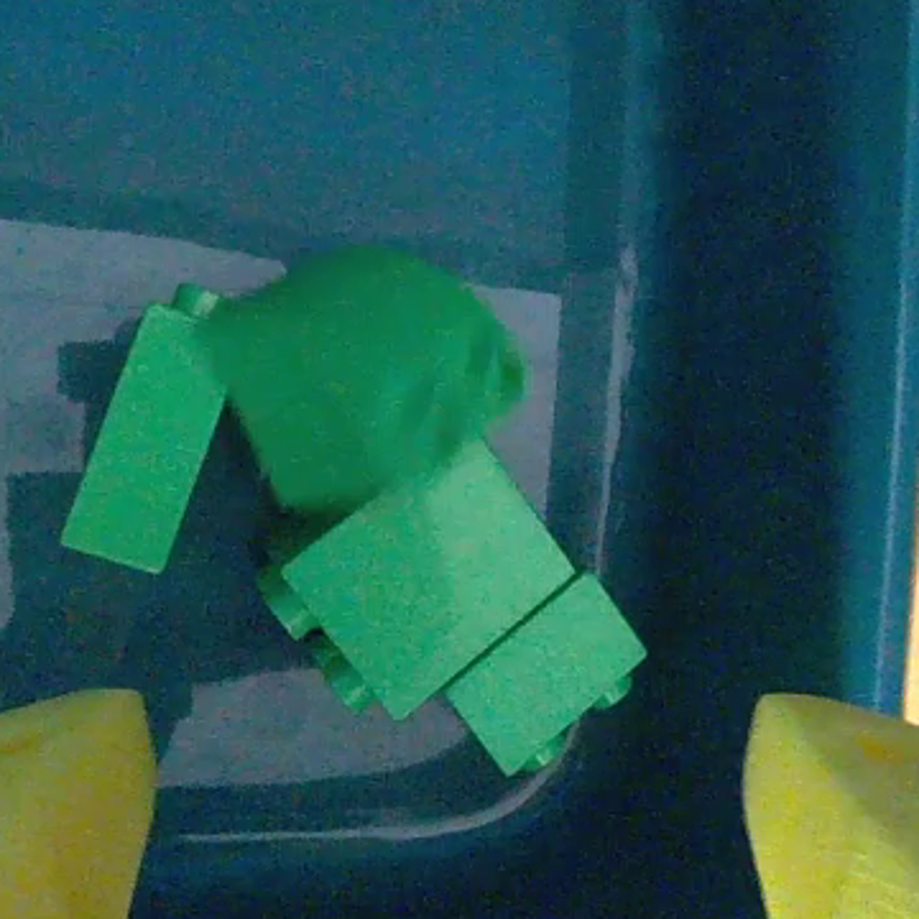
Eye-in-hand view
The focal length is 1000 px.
> If you number the objects in this photo along a horizontal line so that the green lego at <567, 659> gets a smaller number than the green brick at <419, 578>, do you start counting from the right or left?
A) left B) right
B)
> From the viewpoint of someone facing the lens, which side is the green brick at <419, 578> on when compared to the green lego at <567, 659>, right or left?
A) left B) right
B)
